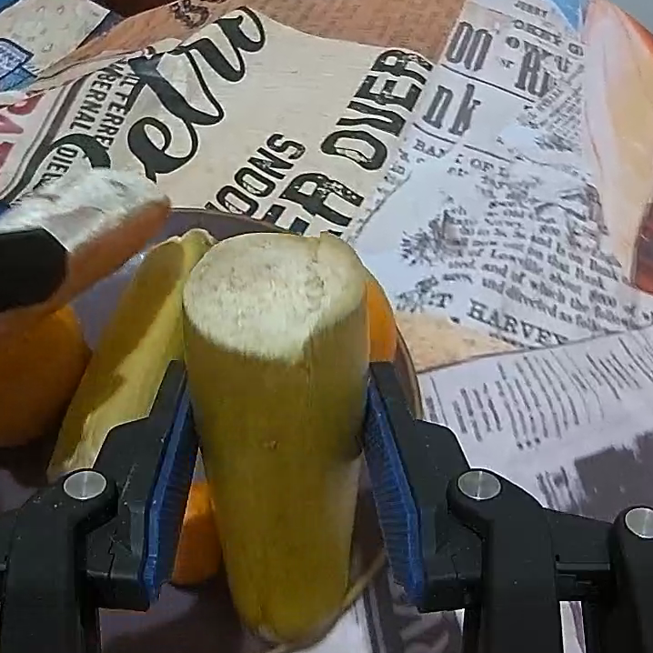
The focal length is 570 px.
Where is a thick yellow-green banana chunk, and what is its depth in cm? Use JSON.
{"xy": [282, 414], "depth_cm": 9.0}
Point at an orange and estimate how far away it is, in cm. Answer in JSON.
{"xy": [0, 377], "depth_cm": 16.3}
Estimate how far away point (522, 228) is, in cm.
27.4
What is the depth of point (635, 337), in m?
0.22
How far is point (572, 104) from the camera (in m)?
0.38
